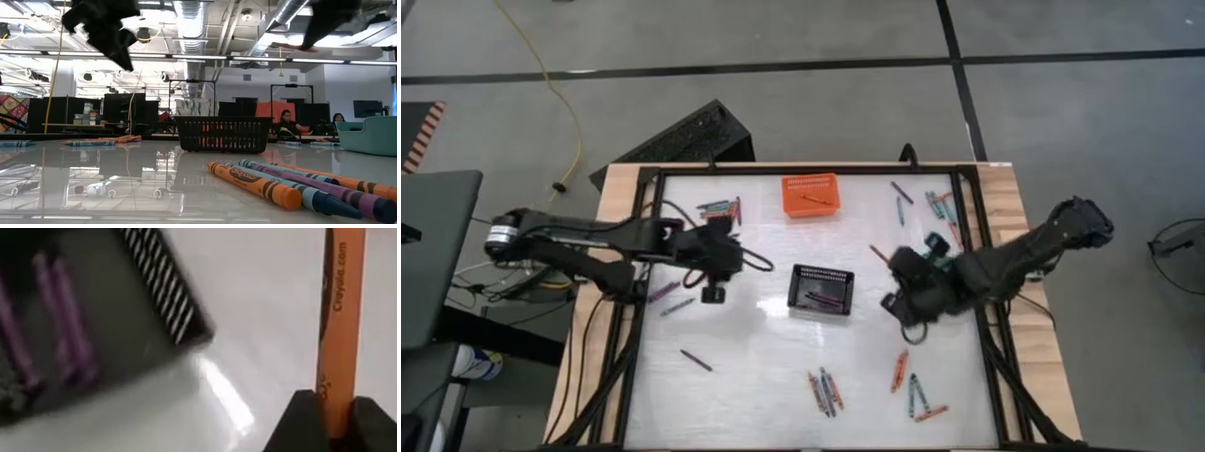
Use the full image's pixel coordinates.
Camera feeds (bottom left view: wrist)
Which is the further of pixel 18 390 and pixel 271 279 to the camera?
pixel 271 279

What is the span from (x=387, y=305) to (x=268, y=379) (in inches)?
4.10

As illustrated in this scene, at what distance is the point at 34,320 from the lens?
310 millimetres

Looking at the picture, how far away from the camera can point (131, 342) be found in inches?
12.23

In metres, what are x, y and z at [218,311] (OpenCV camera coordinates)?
(0.014, -0.019, 0.324)

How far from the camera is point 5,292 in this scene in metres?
0.313

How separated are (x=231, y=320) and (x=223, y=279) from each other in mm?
30

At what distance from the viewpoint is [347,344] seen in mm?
94

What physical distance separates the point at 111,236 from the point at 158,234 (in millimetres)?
67

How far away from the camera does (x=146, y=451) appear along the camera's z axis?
29.2cm

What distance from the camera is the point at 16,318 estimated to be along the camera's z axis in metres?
0.309

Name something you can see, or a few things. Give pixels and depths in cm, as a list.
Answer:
- orange crayon (338, 242): 9.3 cm

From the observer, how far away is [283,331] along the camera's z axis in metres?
0.322

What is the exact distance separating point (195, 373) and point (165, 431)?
0.039 meters

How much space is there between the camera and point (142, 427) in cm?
29.6

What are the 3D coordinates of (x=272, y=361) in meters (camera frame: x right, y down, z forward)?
(0.049, 0.014, 0.314)

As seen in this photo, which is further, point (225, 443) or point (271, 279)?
point (271, 279)

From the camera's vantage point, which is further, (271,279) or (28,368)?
(271,279)
